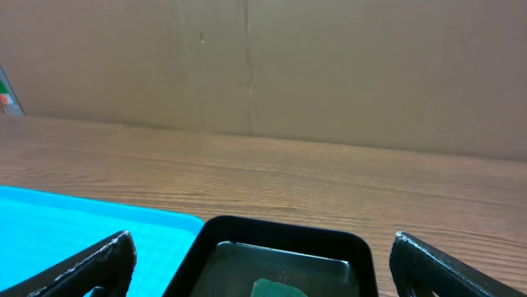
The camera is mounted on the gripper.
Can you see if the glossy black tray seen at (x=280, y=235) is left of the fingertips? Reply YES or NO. NO
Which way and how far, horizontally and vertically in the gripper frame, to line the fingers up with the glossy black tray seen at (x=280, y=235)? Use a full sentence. The sideways and vertical offset from the gripper's axis to the glossy black tray seen at (x=280, y=235) is 22 mm right and 158 mm down.
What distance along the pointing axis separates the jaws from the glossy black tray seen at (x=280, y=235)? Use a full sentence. Only counting the approach direction, the glossy black tray seen at (x=280, y=235) is forward of the fingertip plane by 176 mm.
